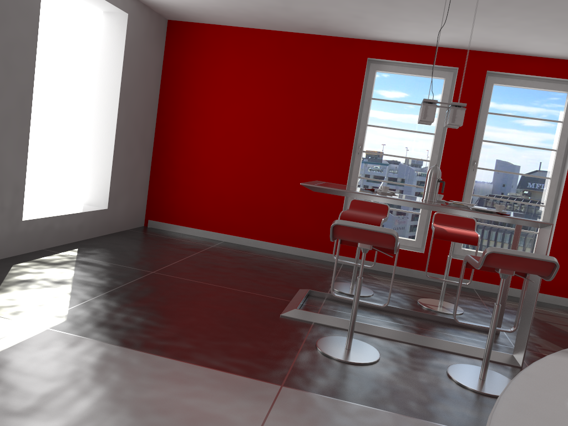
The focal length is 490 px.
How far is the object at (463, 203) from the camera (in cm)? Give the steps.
Edges: (448, 201), (475, 205)
Physical size ≈ 22.5 cm
Size in the image = √((475 - 448)² + (205 - 201)²) = 27 px
Depth = focal length · physical size / size in the image = 490 · 22.5 / 27 = 408.3 cm
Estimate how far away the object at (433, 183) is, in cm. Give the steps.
Edges: (435, 164), (428, 202)
Physical size ≈ 29.2 cm
Size in the image = √((435 - 428)² + (202 - 164)²) = 39 px
Depth = focal length · physical size / size in the image = 490 · 29.2 / 39 = 366.9 cm
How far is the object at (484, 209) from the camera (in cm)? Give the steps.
Edges: (469, 207), (502, 212)
Physical size ≈ 23.7 cm
Size in the image = √((502 - 469)² + (212 - 207)²) = 33 px
Depth = focal length · physical size / size in the image = 490 · 23.7 / 33 = 351.9 cm
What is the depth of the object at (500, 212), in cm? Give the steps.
Edges: (493, 212), (509, 212)
Physical size ≈ 12.0 cm
Size in the image = 509 - 493 = 16 px
Depth = focal length · physical size / size in the image = 490 · 12.0 / 16 = 367.5 cm
